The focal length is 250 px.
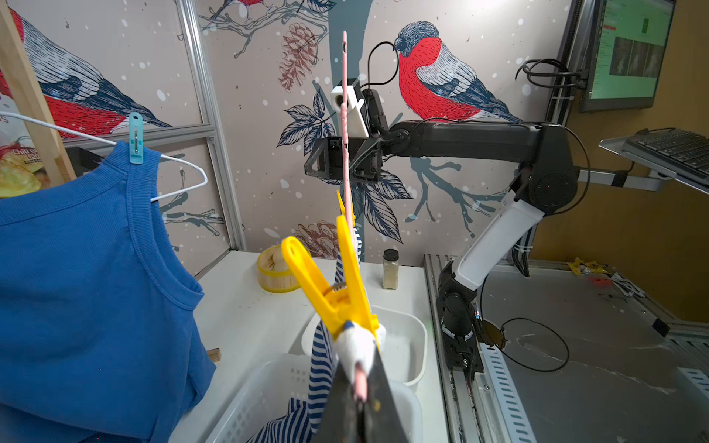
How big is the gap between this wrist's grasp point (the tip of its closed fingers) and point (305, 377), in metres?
0.384

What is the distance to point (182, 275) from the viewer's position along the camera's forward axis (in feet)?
1.195

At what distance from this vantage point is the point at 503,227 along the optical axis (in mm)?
449

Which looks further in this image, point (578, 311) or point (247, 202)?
point (247, 202)

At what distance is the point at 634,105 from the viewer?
587mm

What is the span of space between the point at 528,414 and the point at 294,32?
3.185 ft

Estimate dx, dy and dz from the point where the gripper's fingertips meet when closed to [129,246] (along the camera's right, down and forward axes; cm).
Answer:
(-28.2, -1.5, 21.9)

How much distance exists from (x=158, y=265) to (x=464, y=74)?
777 mm

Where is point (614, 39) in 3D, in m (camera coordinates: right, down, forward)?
(0.518, -0.329, 0.491)

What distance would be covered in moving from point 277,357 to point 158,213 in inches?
10.94

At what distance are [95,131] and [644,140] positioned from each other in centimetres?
113.5

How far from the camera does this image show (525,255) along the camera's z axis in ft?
2.552

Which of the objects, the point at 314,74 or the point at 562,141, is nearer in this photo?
the point at 562,141

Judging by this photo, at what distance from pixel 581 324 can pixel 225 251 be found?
3.651 ft

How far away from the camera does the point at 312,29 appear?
68.9 centimetres

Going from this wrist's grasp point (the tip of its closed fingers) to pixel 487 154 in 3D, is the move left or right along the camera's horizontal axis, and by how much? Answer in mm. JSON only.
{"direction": "right", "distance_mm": 228}

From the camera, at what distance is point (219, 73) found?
77.5 centimetres

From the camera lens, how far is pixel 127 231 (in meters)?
0.308

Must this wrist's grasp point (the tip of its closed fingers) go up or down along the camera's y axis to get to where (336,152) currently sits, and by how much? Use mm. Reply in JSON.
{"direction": "up", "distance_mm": 154}

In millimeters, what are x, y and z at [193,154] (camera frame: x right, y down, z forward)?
(-513, -189, 803)

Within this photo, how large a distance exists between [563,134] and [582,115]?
1.467 ft

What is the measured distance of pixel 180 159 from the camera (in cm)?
76.5

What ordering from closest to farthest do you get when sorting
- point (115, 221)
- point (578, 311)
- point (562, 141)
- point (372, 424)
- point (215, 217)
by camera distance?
point (372, 424)
point (115, 221)
point (562, 141)
point (578, 311)
point (215, 217)

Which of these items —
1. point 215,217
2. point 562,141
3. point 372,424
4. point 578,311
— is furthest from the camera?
point 215,217

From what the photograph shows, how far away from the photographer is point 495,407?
0.442 m

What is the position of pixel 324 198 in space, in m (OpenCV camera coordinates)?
(-0.102, -0.059, 0.878)

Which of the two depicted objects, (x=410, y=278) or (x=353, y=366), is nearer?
(x=353, y=366)
